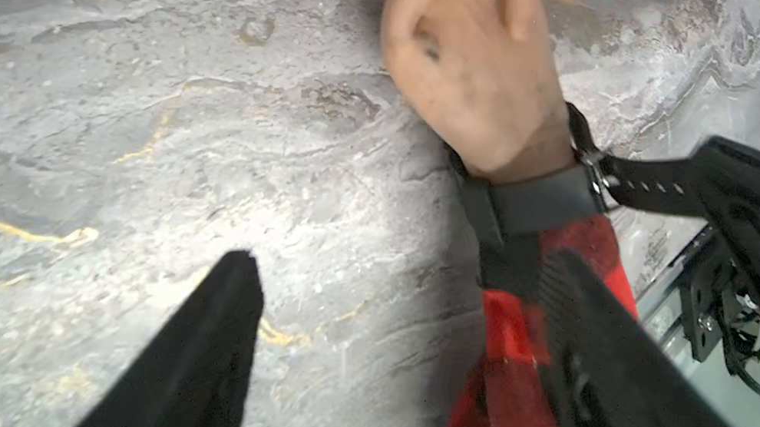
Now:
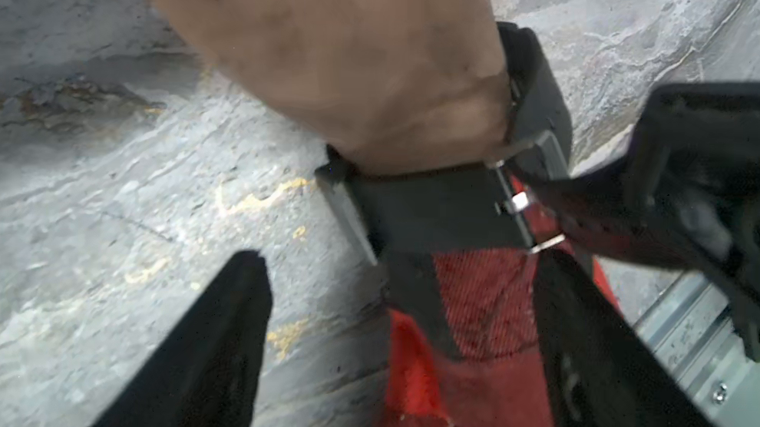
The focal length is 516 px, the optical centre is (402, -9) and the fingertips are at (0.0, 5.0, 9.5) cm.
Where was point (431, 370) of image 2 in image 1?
[517, 328]
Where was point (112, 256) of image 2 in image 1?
[345, 199]
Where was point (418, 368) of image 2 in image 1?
[508, 326]
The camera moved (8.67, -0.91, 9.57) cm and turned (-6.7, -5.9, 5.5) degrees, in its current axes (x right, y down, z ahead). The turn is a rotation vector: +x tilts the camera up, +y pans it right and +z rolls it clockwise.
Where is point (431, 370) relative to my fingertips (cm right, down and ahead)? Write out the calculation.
Match in image 1: (517, 328)
Lens distortion: small
Corrected for the turn = (517, 328) rotated by (6.7, 5.9, -5.5) degrees = (593, 242)
Disparity in x = 593 - 431 = 162 px
Pixels from centre = 593 - 402 = 191 px
Depth = (focal length × move right - pixels from centre × move ahead) / disparity = (516 × 8.67 - 191 × 9.57) / 162 = (4473.72 - 1827.87) / 162 = 2645.85 / 162 = 16.3 cm
Right of the camera ≈ 0.9 cm
Down from the camera ≈ 11.3 cm
Offset = (right, down, depth) - fingertips = (0.9, 11.3, 16.3) - (0.0, 5.0, 9.5) = (0.9, 6.3, 6.8) cm
Between the fingers? no
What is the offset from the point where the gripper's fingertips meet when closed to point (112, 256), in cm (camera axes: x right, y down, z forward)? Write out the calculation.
Match in image 1: (345, 199)
Lens distortion: small
Corrected for the turn = (345, 199) rotated by (6.7, 5.9, -5.5) degrees = (416, 133)
Disparity in x = 416 - 112 = 304 px
Pixels from centre = 416 - 402 = 14 px
Depth = (focal length × move right - pixels from centre × move ahead) / disparity = (516 × 8.67 - 14 × 9.57) / 304 = (4473.72 - 133.98) / 304 = 4339.74 / 304 = 14.3 cm
Right of the camera ≈ -8.1 cm
Down from the camera ≈ 6.9 cm
Offset = (right, down, depth) - fingertips = (-8.1, 6.9, 14.3) - (0.0, 5.0, 9.5) = (-8.1, 1.9, 4.8) cm
Between the fingers? no
